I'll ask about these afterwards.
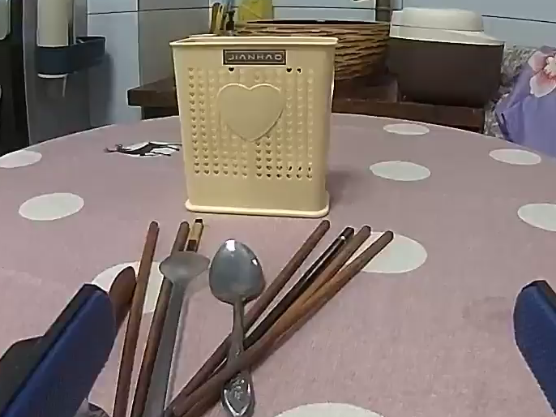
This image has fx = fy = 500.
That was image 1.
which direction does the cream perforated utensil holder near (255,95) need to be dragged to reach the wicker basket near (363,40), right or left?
right
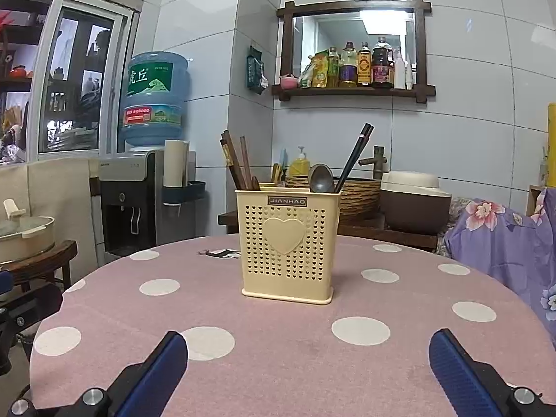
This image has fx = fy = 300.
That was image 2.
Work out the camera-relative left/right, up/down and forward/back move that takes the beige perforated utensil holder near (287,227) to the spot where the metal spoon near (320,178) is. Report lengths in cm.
4.5 right, then 7.1 up, then 2.2 forward
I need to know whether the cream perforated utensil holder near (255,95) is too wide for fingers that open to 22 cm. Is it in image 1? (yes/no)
no
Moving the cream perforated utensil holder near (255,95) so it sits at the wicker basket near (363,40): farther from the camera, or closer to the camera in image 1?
farther
